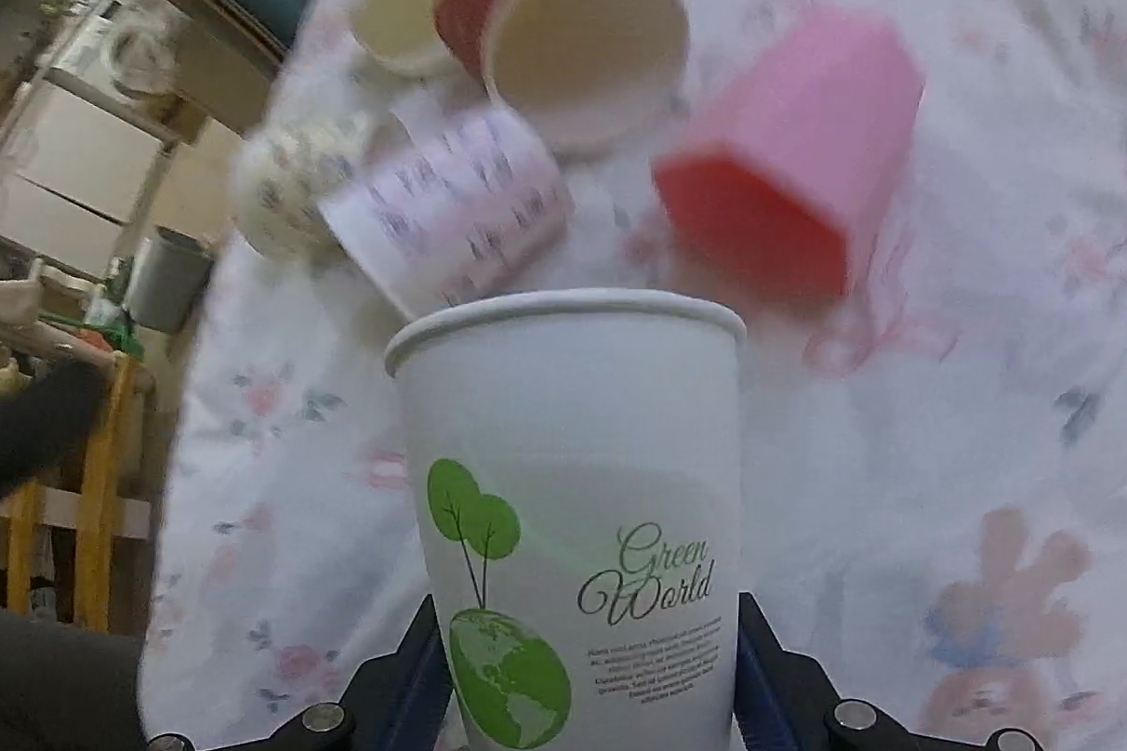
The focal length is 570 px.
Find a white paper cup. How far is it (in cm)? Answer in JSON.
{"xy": [573, 428], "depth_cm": 8.1}
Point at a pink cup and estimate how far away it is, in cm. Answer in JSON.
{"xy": [779, 180], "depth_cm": 12.1}
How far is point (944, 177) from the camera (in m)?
0.15
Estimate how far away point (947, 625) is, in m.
0.13
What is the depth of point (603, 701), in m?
0.08
